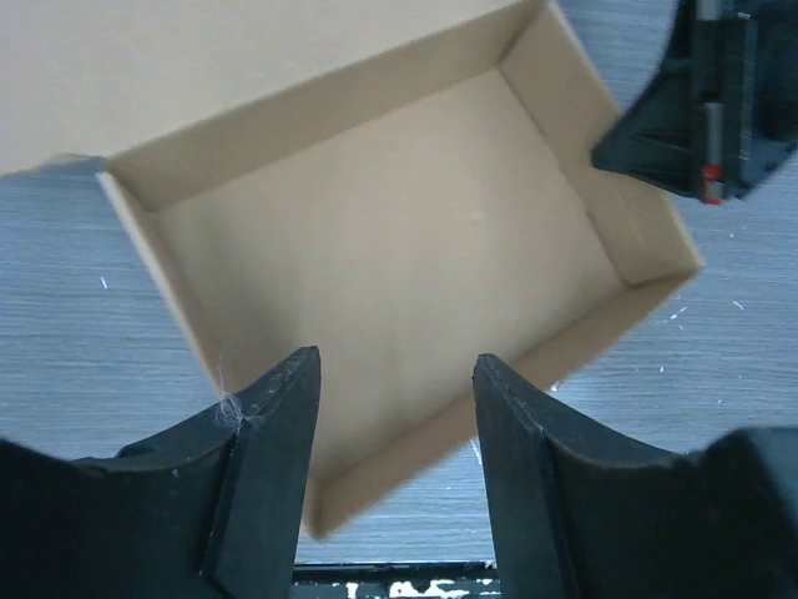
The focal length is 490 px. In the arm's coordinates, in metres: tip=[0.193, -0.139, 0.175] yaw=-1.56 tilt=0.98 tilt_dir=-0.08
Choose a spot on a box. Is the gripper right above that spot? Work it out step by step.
Box: at (403, 212)
Where the gripper would land: (357, 351)
Offset right in the picture ≈ 0.028 m
Offset up in the picture ≈ 0.091 m
Picture right, in the arm's axes = (cos(yaw), sin(yaw)) = (cos(-1.56), sin(-1.56)) = (0.011, -1.000)
Picture up, in the arm's axes = (-sin(yaw), cos(yaw)) = (1.000, 0.011)
Move = offset right * picture right + offset up * picture up = 0.028 * (0.011, -1.000) + 0.091 * (1.000, 0.011) = (0.091, -0.027) m
Goal = tip + move = (0.193, -0.139) + (0.091, -0.027) = (0.284, -0.166) m
Length of the move = sqrt(0.091^2 + (-0.027)^2) = 0.095 m
Lined up (within 0.02 m)? 0.095 >= 0.02, so no
